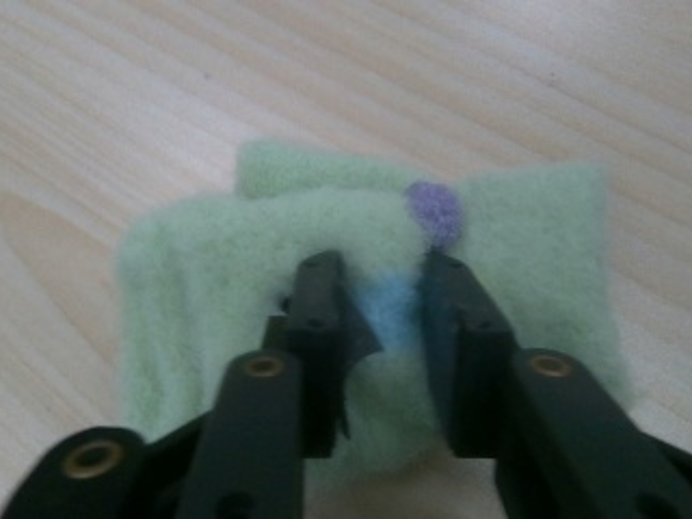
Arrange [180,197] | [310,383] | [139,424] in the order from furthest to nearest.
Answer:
[180,197] → [139,424] → [310,383]

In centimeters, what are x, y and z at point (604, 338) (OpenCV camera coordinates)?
(6.1, 1.9, 11.1)

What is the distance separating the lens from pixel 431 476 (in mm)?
97

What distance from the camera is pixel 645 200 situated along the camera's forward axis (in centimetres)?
13.3

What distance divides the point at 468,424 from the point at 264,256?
58 mm

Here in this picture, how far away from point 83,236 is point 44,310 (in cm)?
2.3

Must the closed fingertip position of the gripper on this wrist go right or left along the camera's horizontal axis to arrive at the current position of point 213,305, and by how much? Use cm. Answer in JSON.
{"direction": "left", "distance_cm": 3.7}

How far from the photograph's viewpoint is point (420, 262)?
0.103m

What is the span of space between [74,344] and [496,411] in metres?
0.110

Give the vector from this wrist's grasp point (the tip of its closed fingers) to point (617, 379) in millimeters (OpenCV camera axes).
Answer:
(61, 21, 4)

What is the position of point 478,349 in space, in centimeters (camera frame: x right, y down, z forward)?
(2.1, 1.4, 7.5)

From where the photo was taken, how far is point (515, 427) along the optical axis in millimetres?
69

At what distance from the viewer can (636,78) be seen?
144 millimetres

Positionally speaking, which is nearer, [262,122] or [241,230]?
[241,230]

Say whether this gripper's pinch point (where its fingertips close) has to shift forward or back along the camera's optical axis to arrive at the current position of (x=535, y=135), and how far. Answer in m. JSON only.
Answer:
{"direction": "forward", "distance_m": 0.027}

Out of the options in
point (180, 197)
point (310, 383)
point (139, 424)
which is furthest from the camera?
point (180, 197)

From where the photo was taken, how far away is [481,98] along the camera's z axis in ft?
0.469

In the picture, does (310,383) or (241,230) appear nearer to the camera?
(310,383)

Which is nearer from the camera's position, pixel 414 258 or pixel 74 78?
pixel 414 258

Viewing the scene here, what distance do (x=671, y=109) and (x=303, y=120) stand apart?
109mm

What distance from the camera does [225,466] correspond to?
52 mm

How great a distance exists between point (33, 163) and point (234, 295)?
0.087m

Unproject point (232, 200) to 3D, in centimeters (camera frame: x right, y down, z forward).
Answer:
(-2.9, -1.5, 11.9)

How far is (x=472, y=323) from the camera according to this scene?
0.252ft

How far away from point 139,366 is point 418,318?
63 millimetres

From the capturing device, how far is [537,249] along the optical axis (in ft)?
0.378

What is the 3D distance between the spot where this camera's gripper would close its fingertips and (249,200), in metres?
0.039
